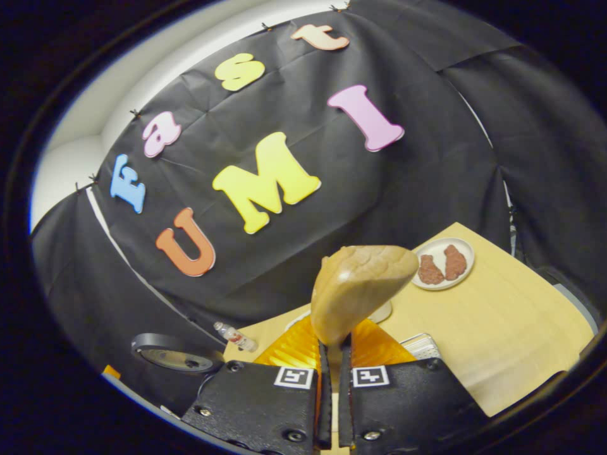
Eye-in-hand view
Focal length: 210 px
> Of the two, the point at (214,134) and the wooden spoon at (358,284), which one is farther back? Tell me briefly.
the point at (214,134)
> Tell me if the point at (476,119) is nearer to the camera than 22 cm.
No
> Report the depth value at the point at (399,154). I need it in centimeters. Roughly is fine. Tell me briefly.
64 cm or so.
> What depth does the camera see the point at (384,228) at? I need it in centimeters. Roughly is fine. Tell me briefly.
Around 72 cm.
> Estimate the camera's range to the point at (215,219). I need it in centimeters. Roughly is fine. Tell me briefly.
Roughly 79 cm.
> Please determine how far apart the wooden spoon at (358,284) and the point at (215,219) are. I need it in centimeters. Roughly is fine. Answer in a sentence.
That's roughly 82 cm.
